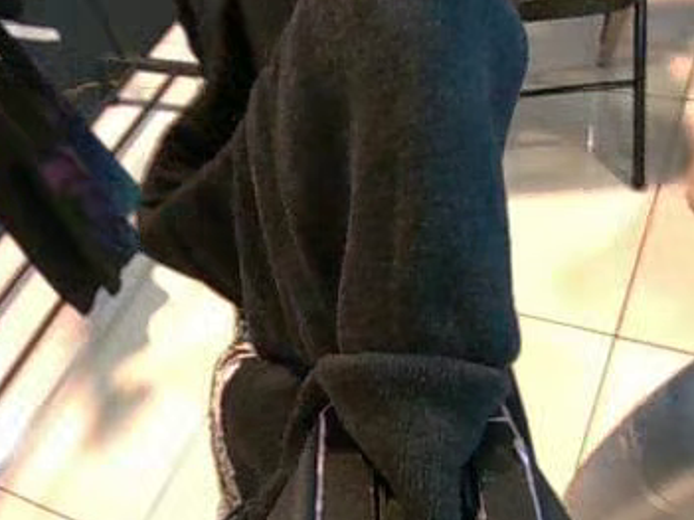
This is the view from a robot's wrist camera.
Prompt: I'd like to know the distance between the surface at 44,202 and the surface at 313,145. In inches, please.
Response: I get 40 in.

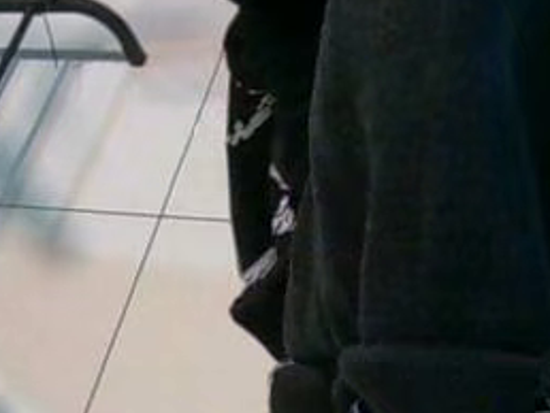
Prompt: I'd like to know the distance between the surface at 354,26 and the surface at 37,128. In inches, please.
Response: I get 51 in.

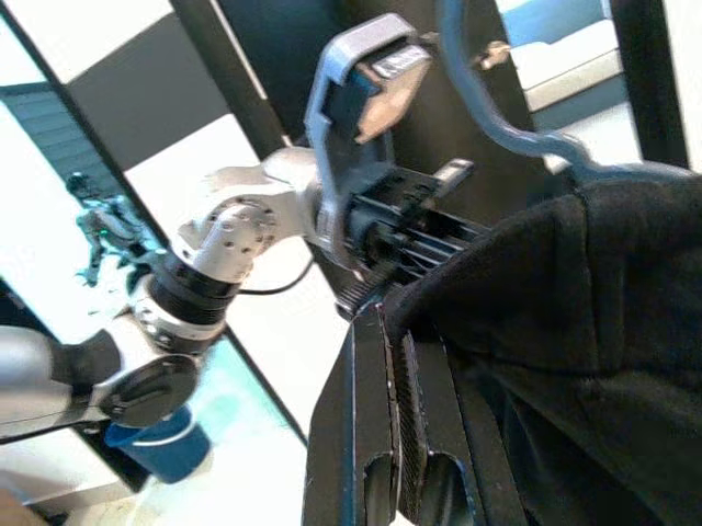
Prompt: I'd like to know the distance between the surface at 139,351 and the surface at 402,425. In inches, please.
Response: I get 11 in.

